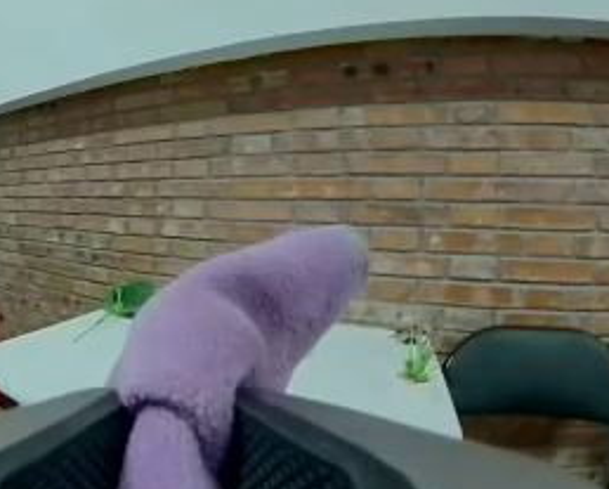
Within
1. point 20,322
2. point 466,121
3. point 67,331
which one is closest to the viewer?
point 67,331

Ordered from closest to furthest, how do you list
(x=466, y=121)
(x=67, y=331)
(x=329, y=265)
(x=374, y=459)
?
(x=374, y=459) < (x=329, y=265) < (x=67, y=331) < (x=466, y=121)

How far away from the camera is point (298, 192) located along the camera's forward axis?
35.76 inches

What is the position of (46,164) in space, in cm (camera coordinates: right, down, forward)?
(-94.5, -29.6, 106.2)

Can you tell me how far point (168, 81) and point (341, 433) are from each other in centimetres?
108.8

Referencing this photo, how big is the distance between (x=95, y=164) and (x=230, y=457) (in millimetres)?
1183

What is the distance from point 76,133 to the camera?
102.4 centimetres

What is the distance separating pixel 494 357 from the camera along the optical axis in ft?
2.570

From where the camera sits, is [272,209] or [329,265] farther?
[272,209]

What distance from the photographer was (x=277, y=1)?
726mm

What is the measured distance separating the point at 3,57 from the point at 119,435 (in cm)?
153.4

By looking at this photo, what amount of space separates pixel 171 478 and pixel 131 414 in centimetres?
2.2

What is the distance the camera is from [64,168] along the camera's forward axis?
3.435 ft

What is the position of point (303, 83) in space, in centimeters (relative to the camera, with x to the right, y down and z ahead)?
(1.3, -40.7, 87.8)

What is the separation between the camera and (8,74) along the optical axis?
2.966ft

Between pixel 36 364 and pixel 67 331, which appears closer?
pixel 36 364

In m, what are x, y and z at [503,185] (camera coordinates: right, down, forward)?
(0.462, -0.124, 0.820)

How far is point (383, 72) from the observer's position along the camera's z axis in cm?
84.2

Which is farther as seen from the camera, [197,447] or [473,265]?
[473,265]

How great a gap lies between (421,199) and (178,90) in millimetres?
723

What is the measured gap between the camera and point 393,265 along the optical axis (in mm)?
883

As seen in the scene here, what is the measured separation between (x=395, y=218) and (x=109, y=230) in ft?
2.779

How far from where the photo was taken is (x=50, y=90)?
2.937 feet
